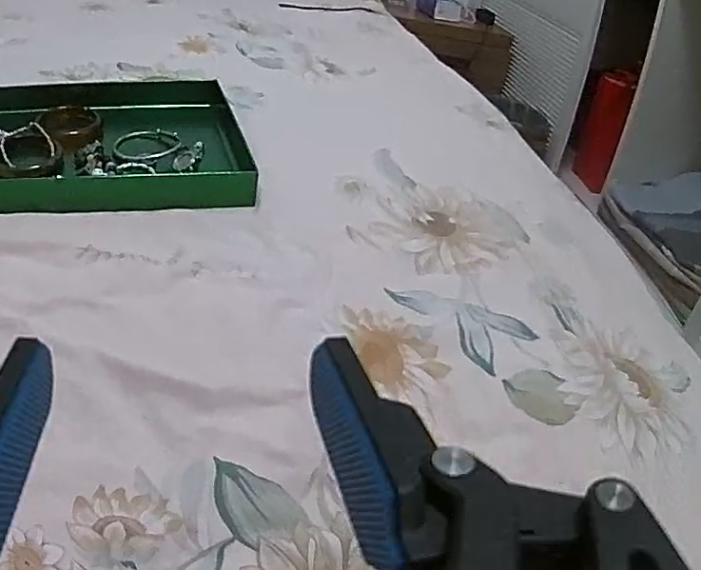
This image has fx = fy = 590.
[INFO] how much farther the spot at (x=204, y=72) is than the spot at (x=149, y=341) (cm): 37.7
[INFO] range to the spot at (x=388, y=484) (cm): 8.3
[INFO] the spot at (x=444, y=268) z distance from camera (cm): 47.9
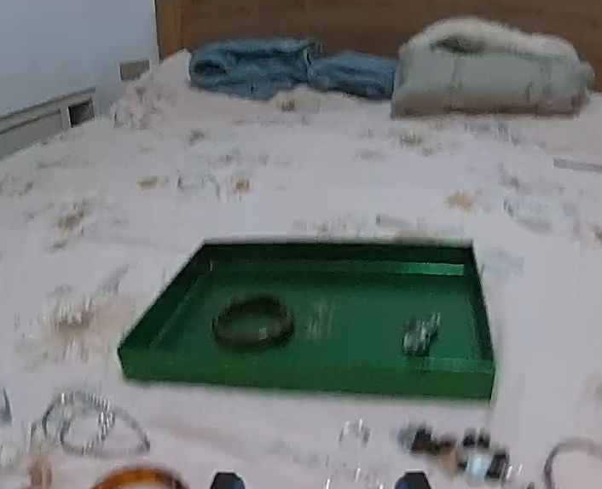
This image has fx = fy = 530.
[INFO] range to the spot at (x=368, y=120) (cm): 138.2
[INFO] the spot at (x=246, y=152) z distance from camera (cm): 110.8
